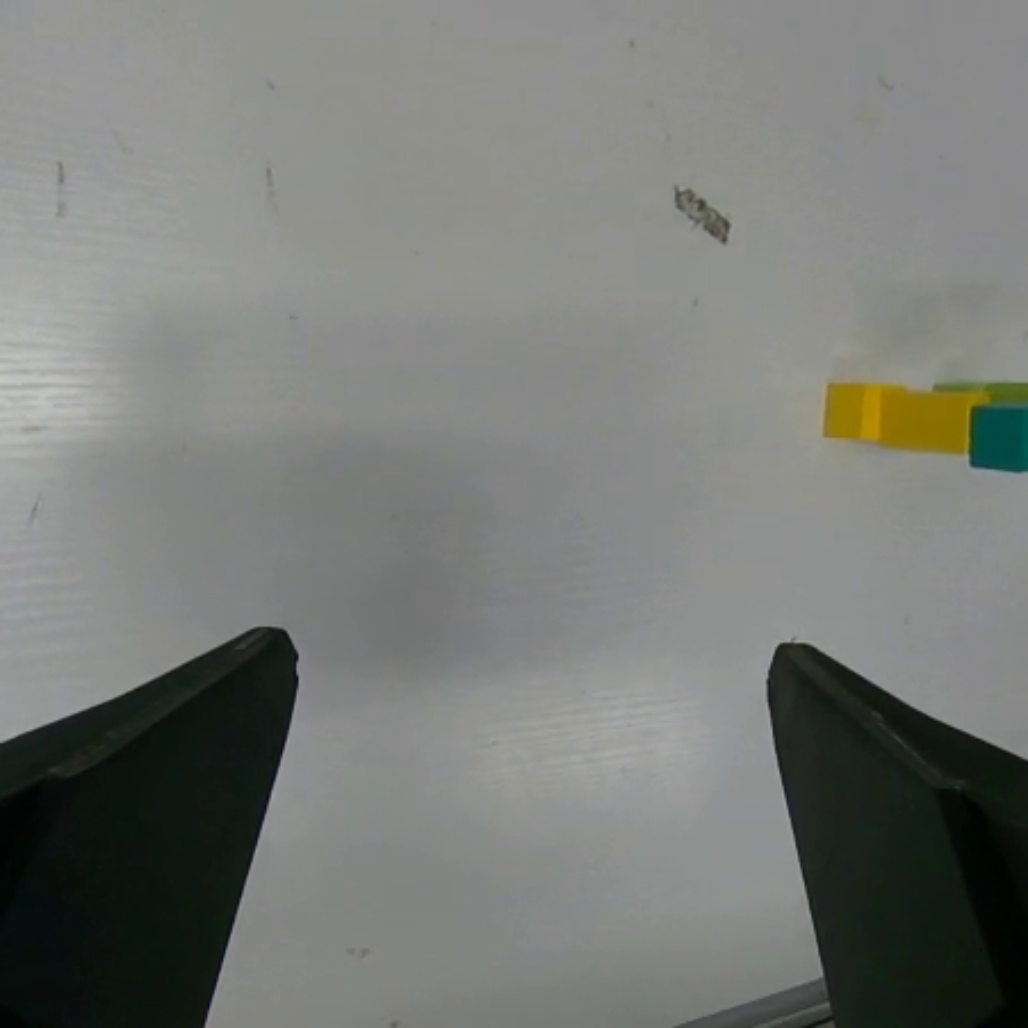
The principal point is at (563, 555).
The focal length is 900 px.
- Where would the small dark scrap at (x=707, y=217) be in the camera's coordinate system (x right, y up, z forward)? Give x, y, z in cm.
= [6.1, 14.2, 37.7]
